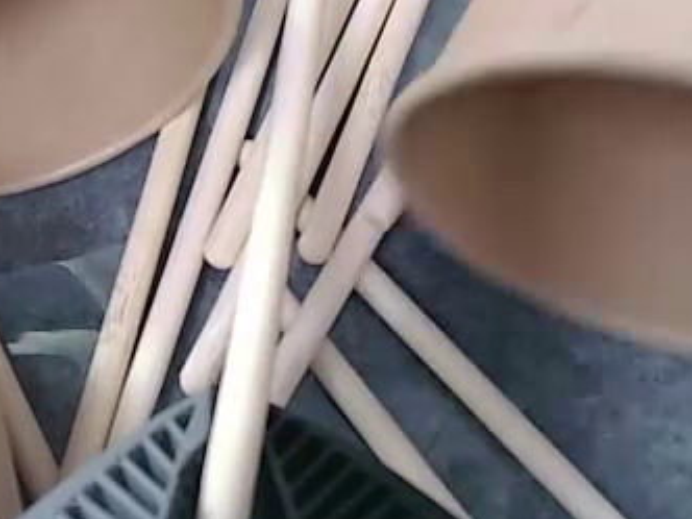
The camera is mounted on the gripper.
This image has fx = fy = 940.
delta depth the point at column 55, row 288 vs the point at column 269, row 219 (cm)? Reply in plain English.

With the point at column 269, row 219 set to zero depth, the point at column 55, row 288 sits at 4.3 cm.

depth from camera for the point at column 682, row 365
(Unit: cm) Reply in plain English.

The estimated depth of the point at column 682, row 365 from the camera is 16.2 cm.

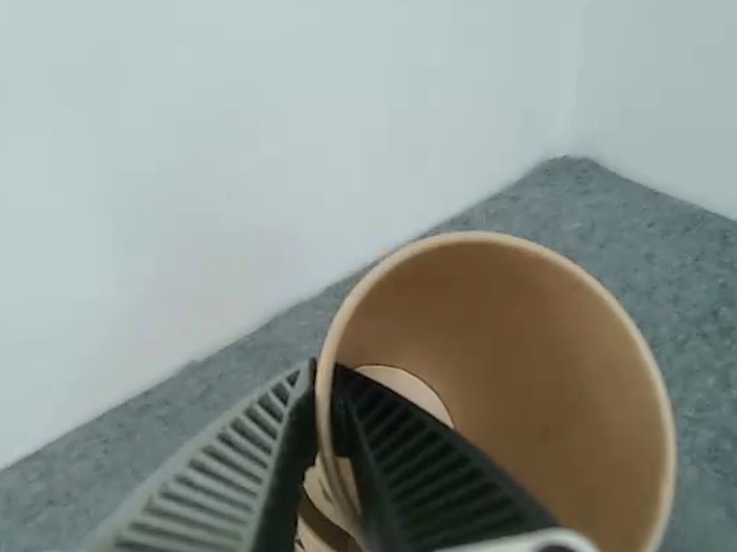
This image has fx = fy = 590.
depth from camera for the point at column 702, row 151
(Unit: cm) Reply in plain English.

The estimated depth of the point at column 702, row 151 from the camera is 60.4 cm.

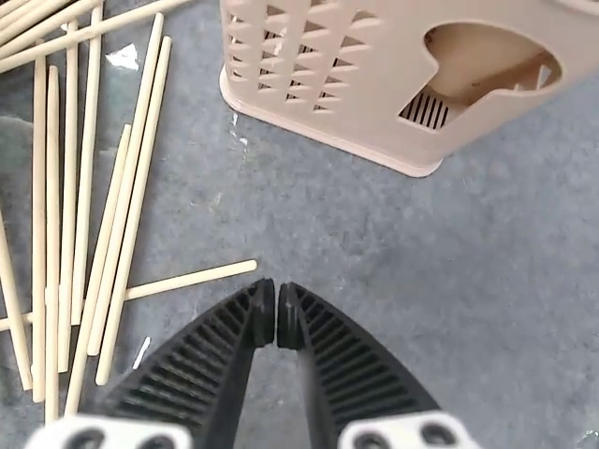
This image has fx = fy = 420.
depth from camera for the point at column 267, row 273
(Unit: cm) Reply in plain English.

The estimated depth of the point at column 267, row 273 from the camera is 24.2 cm.

